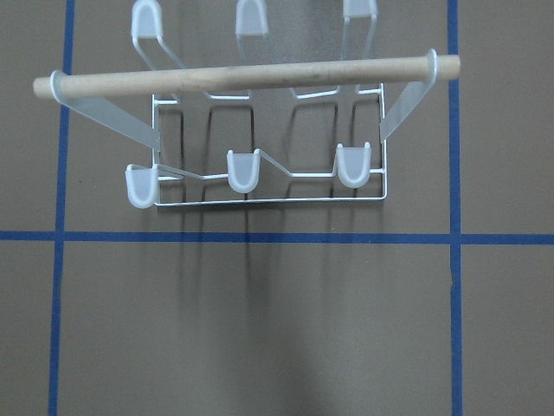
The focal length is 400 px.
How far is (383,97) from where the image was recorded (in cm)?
39.5

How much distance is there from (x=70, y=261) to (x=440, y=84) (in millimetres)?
413

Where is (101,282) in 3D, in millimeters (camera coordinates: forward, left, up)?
(409, 180, -78)

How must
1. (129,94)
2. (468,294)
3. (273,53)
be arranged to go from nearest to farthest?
(129,94)
(468,294)
(273,53)

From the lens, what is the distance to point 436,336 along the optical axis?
0.381 meters

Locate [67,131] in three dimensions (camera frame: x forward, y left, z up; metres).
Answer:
(0.420, 0.222, 0.079)

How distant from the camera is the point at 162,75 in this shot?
23.4 centimetres

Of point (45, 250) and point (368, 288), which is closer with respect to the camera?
point (368, 288)

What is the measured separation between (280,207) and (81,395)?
0.277 m

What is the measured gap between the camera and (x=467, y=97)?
390mm

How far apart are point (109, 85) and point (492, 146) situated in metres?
0.342

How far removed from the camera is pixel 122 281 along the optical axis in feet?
1.338

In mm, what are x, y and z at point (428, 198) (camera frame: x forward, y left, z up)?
(388, -146, 8)

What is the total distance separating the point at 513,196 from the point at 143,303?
378 mm

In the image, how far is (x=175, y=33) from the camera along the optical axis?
16.35 inches

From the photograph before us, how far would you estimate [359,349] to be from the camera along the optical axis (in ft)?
1.267

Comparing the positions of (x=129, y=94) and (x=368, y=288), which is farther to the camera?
(x=368, y=288)

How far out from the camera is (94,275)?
0.410 metres

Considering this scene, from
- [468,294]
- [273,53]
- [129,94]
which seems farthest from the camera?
[273,53]

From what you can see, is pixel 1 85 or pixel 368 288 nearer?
pixel 368 288

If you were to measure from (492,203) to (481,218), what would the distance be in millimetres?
18

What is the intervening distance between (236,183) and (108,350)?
0.269m

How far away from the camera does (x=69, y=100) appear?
0.248 meters
